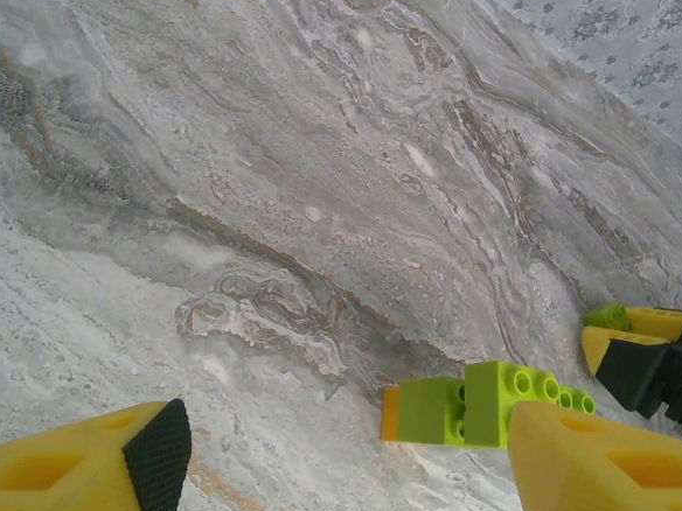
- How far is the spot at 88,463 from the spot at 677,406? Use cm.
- 39.3 cm
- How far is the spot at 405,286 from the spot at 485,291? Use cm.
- 7.8 cm
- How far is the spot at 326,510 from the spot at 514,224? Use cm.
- 27.6 cm
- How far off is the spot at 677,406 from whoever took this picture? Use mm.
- 329 mm
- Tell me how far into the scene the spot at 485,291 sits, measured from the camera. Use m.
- 0.360 m
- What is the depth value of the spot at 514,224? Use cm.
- 40.1 cm
